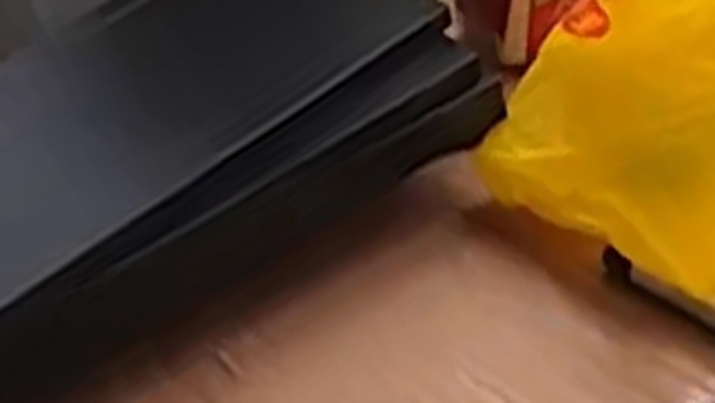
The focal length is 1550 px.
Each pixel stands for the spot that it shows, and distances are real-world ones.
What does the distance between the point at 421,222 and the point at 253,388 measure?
4.33 inches

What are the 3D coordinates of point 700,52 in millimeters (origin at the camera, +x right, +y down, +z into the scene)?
(151, -66, 670)

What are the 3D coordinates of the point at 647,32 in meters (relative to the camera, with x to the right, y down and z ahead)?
(0.129, -0.076, 0.683)

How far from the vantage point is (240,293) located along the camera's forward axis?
68.7cm

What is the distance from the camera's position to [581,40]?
718 mm

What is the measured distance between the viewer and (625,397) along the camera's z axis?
2.075 ft

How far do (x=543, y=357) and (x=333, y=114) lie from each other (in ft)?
0.451

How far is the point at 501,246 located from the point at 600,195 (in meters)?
0.053

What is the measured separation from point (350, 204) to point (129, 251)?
0.357ft

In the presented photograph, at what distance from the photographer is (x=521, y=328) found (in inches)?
26.53

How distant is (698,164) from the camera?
67.1cm

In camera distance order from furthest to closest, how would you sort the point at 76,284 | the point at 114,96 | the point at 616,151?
1. the point at 114,96
2. the point at 616,151
3. the point at 76,284

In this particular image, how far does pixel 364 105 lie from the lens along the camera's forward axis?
0.677 m

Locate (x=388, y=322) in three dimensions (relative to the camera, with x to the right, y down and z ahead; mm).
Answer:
(14, 53, 690)

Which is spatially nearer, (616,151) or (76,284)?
(76,284)

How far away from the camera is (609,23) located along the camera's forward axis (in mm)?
700

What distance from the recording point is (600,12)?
710mm

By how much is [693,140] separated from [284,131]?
0.591 feet

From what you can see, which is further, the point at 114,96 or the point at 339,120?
the point at 114,96

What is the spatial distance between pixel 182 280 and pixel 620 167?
0.200 metres

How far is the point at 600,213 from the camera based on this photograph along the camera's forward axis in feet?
2.277

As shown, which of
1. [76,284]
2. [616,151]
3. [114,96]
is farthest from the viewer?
[114,96]
